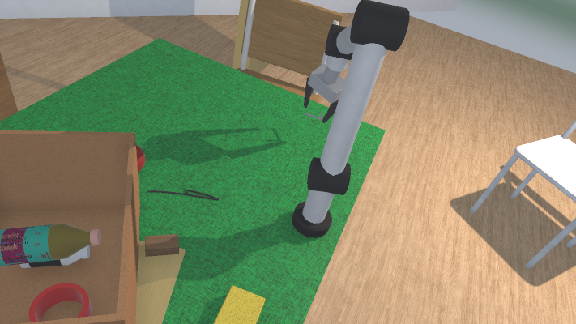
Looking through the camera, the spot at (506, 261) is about 202.4 cm away.
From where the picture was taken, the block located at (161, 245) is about 84.0 cm away.
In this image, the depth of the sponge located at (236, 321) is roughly 74.8 cm.
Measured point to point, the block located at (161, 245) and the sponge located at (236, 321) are 23.2 cm apart.
